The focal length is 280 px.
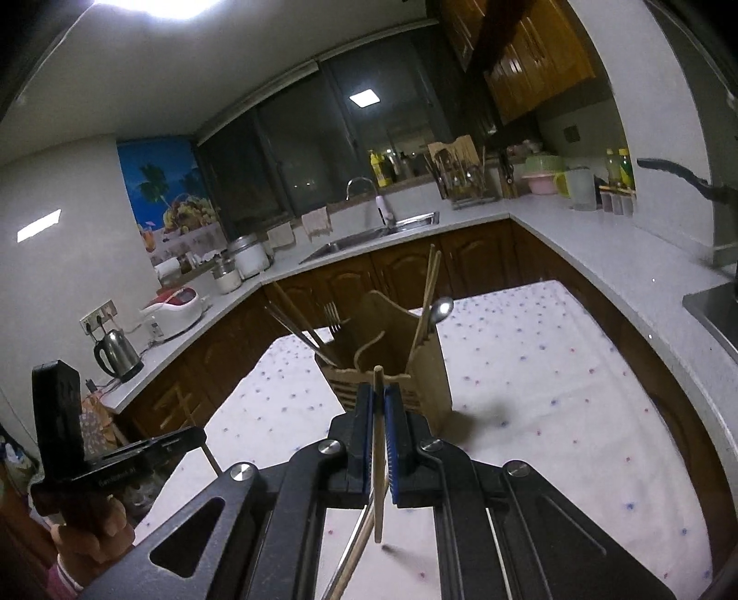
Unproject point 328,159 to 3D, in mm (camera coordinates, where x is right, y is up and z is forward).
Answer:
(-341, 1161, 1841)

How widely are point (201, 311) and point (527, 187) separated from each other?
1.943 meters

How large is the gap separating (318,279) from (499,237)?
3.114 feet

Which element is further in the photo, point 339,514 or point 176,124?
point 176,124

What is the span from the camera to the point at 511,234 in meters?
1.169

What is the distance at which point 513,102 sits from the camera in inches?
41.23

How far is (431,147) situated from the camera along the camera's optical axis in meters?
1.437

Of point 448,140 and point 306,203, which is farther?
point 306,203

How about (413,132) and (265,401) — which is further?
(413,132)

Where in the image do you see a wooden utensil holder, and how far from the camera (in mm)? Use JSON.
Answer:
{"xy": [429, 369], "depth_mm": 301}

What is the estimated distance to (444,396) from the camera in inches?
13.36

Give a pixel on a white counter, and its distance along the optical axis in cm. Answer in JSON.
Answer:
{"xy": [599, 249], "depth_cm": 50.5}

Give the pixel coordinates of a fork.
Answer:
[331, 316]

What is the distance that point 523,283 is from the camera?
1229 millimetres

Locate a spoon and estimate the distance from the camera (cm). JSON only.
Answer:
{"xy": [440, 309], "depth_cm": 30.3}

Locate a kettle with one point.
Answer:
(118, 355)

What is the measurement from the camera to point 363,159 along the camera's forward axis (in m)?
1.792

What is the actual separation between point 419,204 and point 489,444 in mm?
1644

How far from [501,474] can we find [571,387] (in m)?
0.337

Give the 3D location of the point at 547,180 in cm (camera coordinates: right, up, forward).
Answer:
(92.0, 72.9, 118.1)

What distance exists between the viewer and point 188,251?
70.55 inches

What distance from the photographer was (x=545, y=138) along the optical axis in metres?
1.350
